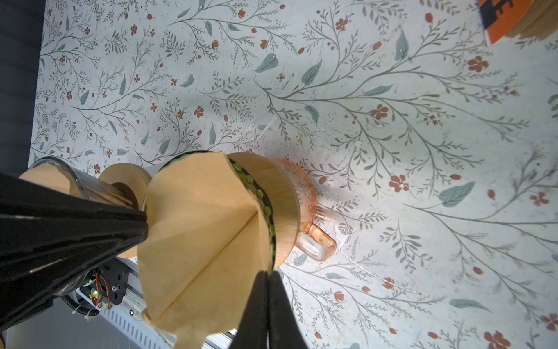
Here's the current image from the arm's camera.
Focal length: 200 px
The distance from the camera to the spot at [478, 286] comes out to 0.192 m.
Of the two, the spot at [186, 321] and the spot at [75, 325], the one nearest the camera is the spot at [186, 321].
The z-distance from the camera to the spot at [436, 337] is 0.204 m.
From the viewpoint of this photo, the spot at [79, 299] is 0.407 m away.
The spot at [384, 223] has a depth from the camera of 0.218 m.
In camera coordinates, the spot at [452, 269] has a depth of 0.198 m.
